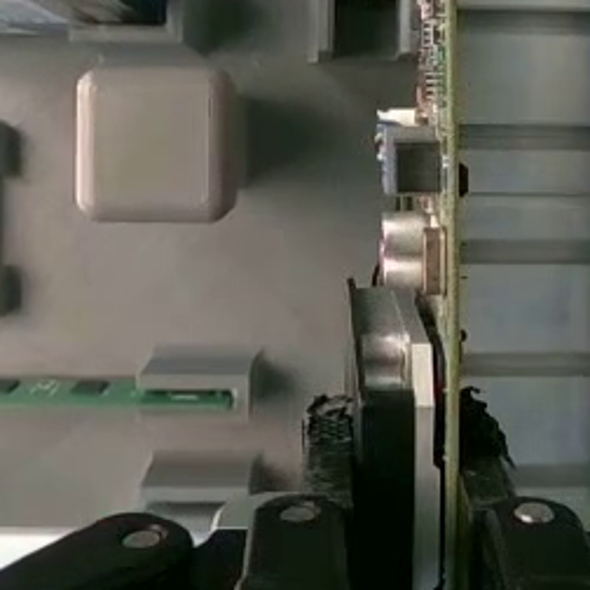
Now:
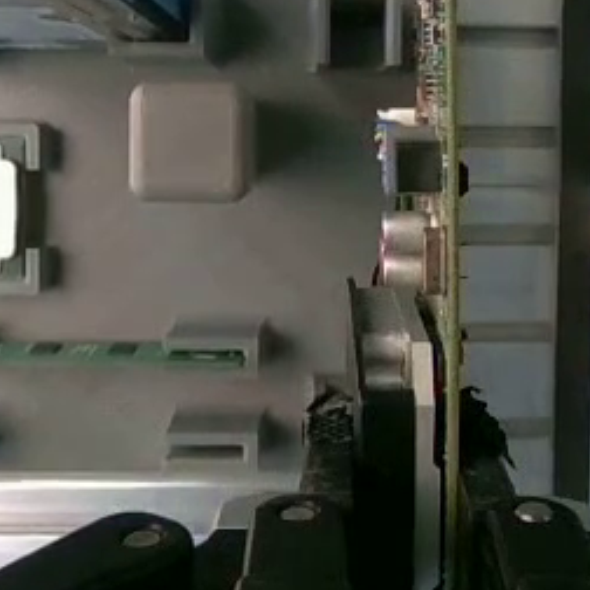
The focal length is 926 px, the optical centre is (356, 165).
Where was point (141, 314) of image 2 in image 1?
[113, 345]
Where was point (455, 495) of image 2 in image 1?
on the gripper
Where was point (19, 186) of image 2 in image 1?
out of view
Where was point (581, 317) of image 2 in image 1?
out of view
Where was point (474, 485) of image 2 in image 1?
on the gripper
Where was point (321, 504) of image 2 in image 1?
on the gripper
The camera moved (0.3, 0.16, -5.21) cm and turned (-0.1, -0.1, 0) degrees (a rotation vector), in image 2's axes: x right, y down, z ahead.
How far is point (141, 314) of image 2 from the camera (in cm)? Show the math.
In image 1: (113, 345)
Lens distortion: small
Corrected for the turn = (113, 345) rotated by (0.1, 0.1, 0) degrees = (115, 343)
Parallax in y = 343 - 314 = 29 px
Pixels from centre = 343 - 165 = 178 px
Depth = (focal length × move down - pixels from centre × move ahead) / parallax = (926 × 0.16 - 178 × (-5.21)) / 29 = (148.16 - (-927.38)) / 29 = 1075.54 / 29 = 37.1 cm
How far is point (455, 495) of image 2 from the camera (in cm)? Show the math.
In image 1: it moves with the camera, so can't triangulate
Estimated depth ≈ 12.6 cm
